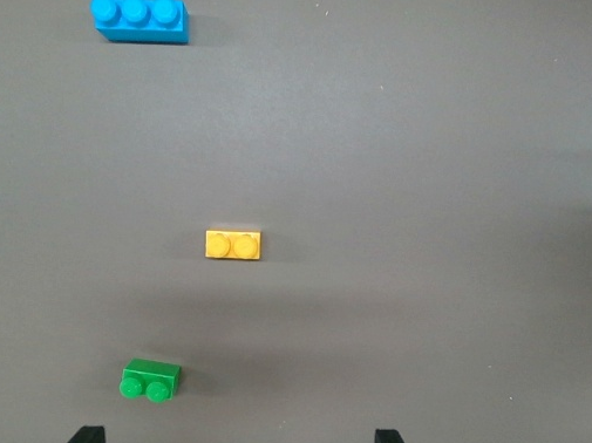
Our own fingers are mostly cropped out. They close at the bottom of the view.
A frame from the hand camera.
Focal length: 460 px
the yellow block left or right of hand - Left.
gripper move toward the blue three-stud brick located at (133, 18) - Left by 12.8 cm / up by 28.4 cm / forward by 31.3 cm.
the green brick located at (154, 379) distance (gripper tips) - 40.5 cm.
